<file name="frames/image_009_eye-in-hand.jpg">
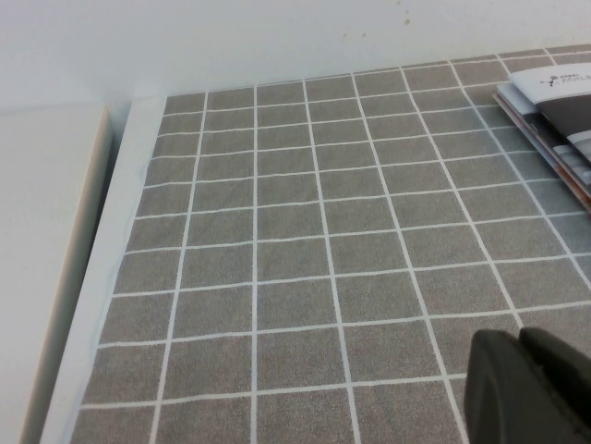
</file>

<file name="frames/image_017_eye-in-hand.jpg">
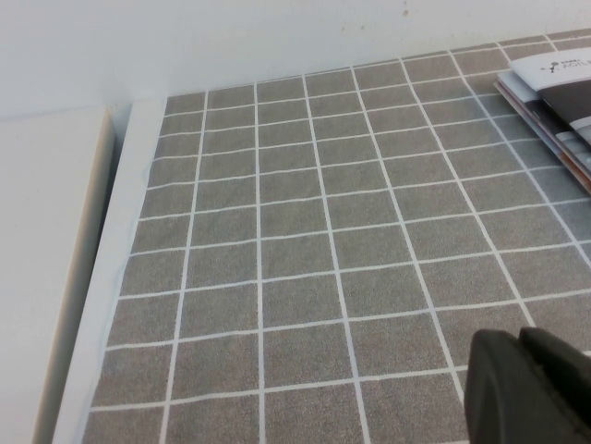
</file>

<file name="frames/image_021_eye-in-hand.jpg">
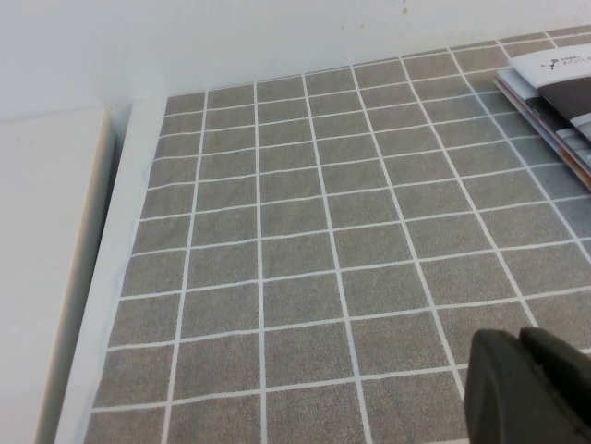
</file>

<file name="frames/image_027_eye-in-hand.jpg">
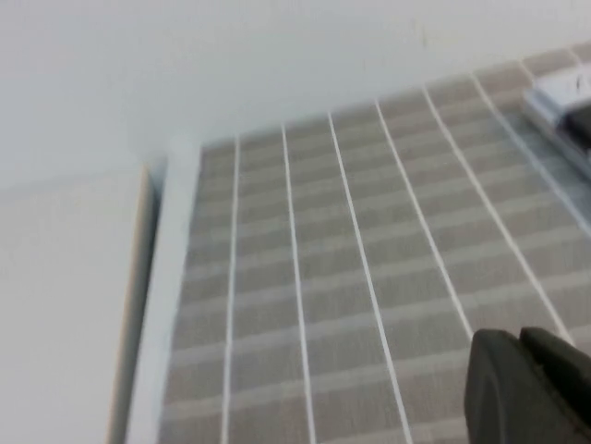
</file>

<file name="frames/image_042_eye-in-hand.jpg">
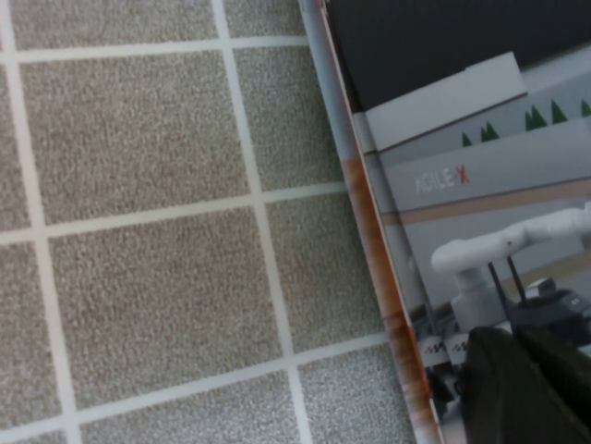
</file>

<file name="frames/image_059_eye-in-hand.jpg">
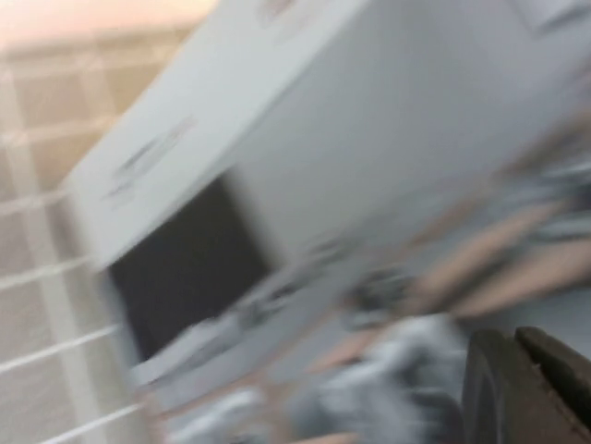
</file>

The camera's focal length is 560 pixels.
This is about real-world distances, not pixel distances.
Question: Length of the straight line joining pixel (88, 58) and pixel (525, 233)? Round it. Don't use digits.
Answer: thirty-three centimetres

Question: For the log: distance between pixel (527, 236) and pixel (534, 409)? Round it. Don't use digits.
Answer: fifteen centimetres

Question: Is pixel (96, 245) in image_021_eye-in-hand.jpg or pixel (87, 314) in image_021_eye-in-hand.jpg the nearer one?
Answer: pixel (87, 314) in image_021_eye-in-hand.jpg

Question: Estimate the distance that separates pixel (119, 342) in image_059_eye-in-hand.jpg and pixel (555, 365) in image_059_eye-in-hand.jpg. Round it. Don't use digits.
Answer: twenty-seven centimetres

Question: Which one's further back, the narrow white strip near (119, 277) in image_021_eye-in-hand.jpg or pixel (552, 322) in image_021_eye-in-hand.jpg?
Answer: the narrow white strip near (119, 277) in image_021_eye-in-hand.jpg

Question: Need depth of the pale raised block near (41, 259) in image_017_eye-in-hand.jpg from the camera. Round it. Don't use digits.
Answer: forty-three centimetres

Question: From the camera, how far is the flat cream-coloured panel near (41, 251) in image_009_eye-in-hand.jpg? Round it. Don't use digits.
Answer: forty-three centimetres

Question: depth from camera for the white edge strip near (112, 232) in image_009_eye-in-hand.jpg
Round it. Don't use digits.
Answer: forty-three centimetres

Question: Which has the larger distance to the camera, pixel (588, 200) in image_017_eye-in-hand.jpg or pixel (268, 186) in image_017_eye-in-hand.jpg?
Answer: pixel (268, 186) in image_017_eye-in-hand.jpg

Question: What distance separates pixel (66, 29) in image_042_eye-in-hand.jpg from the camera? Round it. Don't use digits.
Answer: eighteen centimetres

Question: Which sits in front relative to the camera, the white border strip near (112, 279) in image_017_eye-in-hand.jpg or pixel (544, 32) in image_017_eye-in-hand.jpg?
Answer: the white border strip near (112, 279) in image_017_eye-in-hand.jpg

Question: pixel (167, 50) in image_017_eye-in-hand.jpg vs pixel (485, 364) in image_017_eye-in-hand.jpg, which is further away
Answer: pixel (167, 50) in image_017_eye-in-hand.jpg

